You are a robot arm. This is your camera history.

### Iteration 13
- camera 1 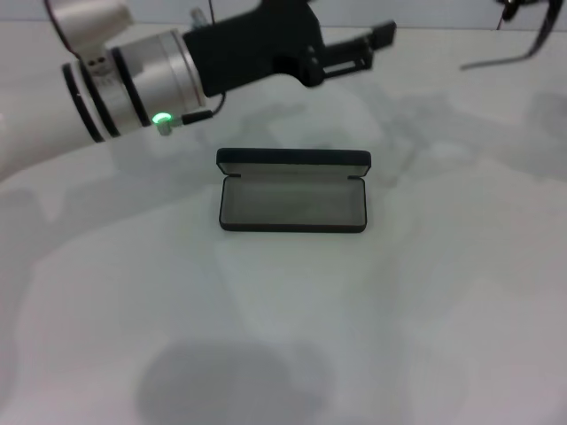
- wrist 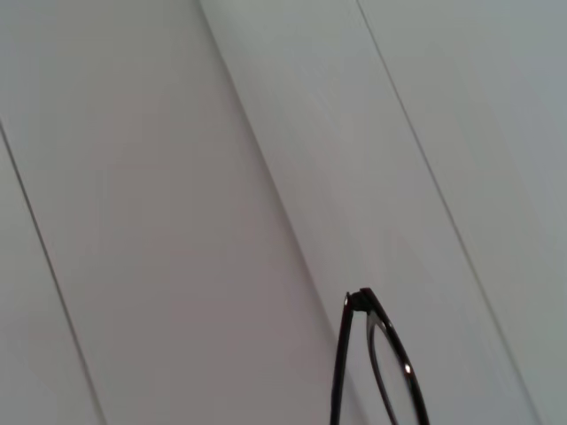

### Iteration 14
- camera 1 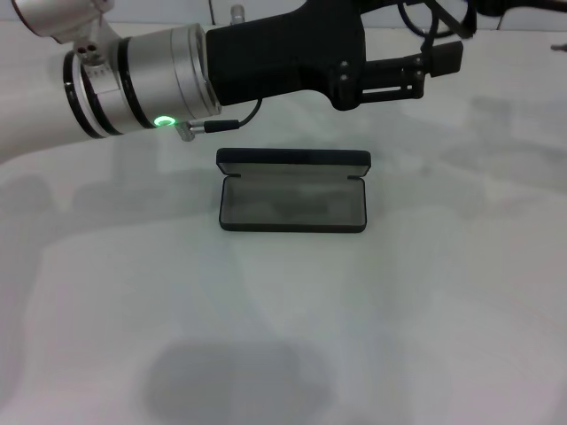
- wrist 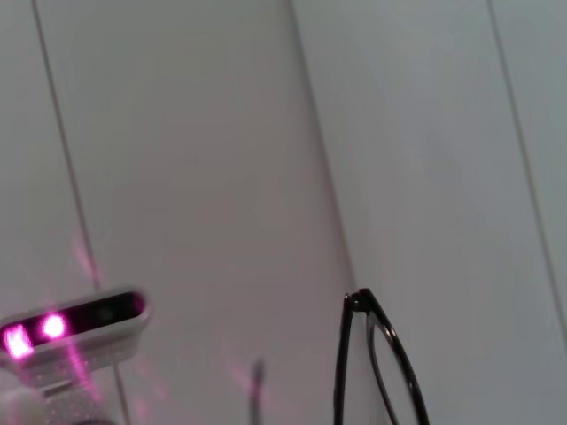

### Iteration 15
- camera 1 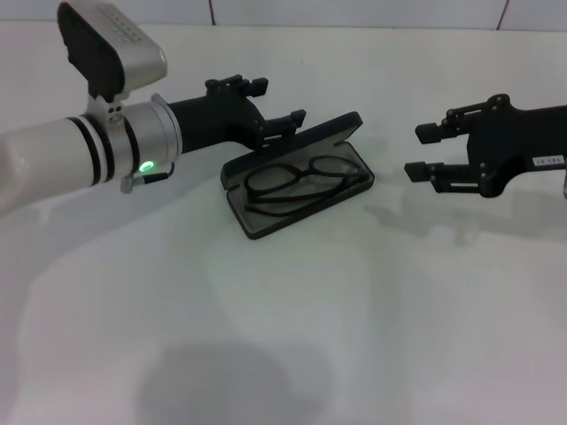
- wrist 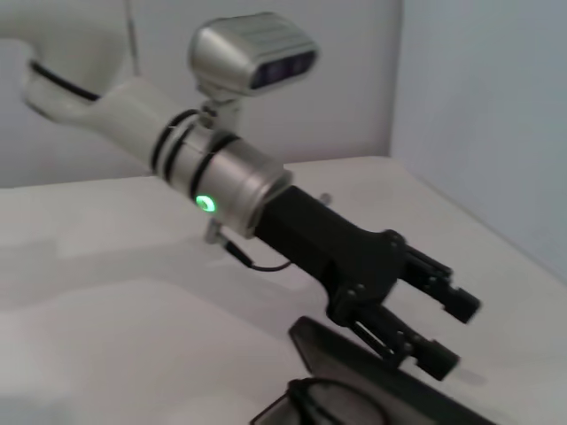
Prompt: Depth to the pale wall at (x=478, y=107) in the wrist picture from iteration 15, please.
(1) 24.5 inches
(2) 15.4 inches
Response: (1) 24.5 inches

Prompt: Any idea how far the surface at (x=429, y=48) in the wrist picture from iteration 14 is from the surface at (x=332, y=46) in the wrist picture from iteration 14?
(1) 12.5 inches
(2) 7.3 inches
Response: (2) 7.3 inches

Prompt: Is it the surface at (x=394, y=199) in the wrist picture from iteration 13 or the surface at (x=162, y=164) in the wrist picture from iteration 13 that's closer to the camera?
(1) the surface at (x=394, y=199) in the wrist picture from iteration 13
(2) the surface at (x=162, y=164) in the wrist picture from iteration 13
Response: (1) the surface at (x=394, y=199) in the wrist picture from iteration 13

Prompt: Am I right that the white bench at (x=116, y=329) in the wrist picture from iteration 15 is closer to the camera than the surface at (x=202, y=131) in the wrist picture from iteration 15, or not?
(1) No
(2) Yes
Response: (1) No

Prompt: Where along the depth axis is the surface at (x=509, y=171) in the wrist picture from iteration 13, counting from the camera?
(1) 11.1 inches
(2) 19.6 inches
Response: (2) 19.6 inches

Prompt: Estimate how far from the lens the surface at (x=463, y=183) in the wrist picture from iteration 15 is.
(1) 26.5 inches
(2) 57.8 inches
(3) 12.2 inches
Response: (1) 26.5 inches

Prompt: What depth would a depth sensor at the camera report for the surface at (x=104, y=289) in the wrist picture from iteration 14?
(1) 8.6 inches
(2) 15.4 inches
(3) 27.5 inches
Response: (3) 27.5 inches

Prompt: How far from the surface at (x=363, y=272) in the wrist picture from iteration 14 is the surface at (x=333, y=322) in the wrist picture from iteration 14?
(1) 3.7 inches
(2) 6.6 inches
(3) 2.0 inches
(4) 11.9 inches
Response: (1) 3.7 inches

